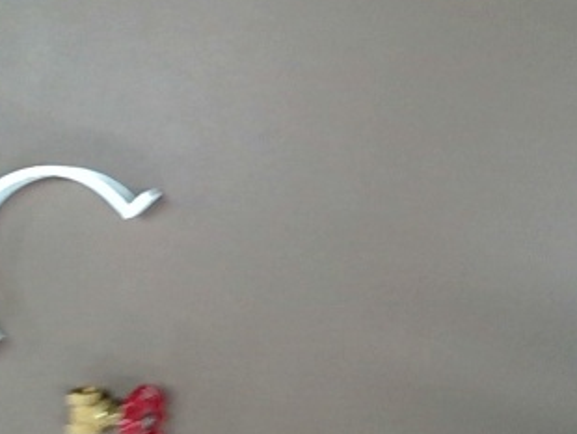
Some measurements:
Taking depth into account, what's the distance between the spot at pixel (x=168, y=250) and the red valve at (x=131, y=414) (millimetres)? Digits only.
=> 127
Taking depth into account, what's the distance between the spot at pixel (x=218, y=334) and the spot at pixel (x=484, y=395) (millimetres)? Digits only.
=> 210
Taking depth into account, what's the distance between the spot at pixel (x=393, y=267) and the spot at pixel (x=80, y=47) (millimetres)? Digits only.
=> 300
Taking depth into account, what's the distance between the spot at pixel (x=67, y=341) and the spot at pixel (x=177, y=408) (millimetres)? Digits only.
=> 103
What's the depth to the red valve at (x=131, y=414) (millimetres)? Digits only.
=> 528
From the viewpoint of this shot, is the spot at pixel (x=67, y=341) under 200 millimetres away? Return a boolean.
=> false
